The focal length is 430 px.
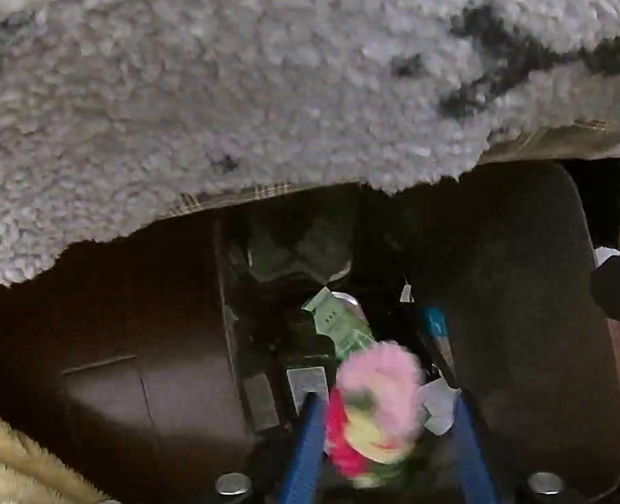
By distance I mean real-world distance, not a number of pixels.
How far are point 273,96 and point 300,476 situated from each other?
0.09m

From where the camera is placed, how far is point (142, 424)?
0.37 meters

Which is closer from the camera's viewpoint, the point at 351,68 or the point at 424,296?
the point at 351,68

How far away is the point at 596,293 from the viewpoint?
97 millimetres

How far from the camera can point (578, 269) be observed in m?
0.21

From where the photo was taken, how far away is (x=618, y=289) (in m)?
0.09

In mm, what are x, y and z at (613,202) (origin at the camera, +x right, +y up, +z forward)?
(297, 57, 345)

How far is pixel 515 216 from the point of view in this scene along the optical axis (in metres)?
0.26

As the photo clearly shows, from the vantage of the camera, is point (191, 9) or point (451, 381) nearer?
point (191, 9)

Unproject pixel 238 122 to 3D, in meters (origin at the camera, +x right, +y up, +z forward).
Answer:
(-0.019, 0.032, 0.104)

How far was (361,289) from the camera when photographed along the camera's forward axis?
38.2 centimetres

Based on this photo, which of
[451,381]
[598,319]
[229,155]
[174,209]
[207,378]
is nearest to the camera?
[229,155]

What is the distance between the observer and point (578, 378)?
0.699 feet

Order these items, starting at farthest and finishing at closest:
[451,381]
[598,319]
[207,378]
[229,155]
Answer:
[207,378], [451,381], [598,319], [229,155]

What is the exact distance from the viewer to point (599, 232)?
362 millimetres

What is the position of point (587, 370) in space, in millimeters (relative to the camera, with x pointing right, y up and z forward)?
(162, -68, 206)

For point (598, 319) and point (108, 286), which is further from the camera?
point (108, 286)

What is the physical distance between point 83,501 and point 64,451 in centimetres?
16.0

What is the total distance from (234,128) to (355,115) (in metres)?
0.03

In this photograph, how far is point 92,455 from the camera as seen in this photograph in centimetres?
35.6

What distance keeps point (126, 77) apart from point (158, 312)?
1.175ft

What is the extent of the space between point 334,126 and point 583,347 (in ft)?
0.66

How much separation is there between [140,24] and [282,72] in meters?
0.04
